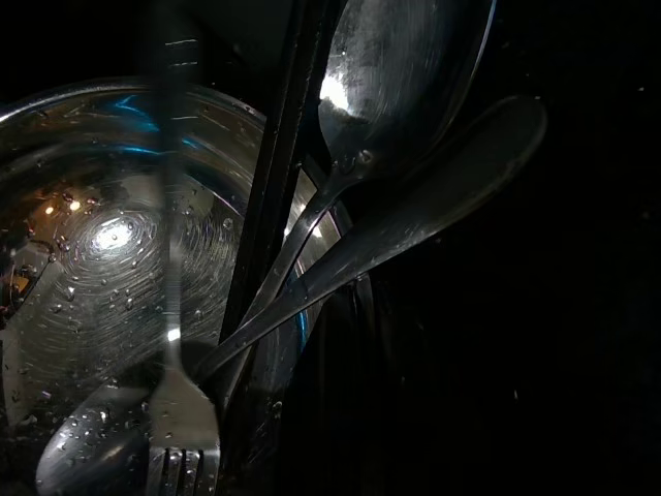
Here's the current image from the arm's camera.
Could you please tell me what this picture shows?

A fork and spoons lie in and across a shiny round dish with water droplets on it, in a dark setting.

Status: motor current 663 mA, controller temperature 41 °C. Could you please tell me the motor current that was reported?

663 mA

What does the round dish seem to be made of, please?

It seems to be made of shiny metal, perhaps stainless steel.

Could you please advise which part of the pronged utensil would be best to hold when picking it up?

Its handle, away from the prongs.

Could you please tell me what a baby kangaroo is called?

A joey.

How far away from the viewer does pixel (129, 289) sit? Roughly is fine.

~16 centimeters

